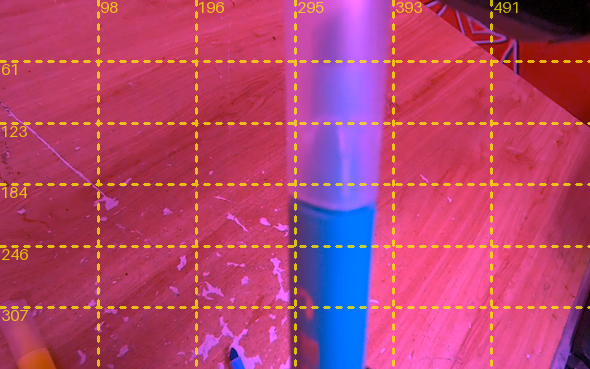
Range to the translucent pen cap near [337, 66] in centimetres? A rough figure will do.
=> The camera is 5cm from the translucent pen cap near [337, 66].
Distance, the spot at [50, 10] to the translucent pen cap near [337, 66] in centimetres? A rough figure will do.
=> roughly 45cm
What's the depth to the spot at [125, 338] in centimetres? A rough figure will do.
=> 23cm.
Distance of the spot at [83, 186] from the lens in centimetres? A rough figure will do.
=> The camera is 28cm from the spot at [83, 186].
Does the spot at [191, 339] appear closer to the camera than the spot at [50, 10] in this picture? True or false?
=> True.
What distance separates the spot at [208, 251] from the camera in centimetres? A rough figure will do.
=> The camera is 27cm from the spot at [208, 251].
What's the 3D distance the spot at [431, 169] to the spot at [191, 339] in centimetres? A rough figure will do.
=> Somewhere around 28cm.
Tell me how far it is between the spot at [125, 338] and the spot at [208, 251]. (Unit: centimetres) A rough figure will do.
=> Straight line: 8cm.
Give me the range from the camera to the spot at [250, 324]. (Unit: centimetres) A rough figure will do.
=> Approximately 24cm.
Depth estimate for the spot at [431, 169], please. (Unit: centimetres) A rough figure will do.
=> Roughly 36cm.
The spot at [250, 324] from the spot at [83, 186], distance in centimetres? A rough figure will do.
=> They're about 17cm apart.
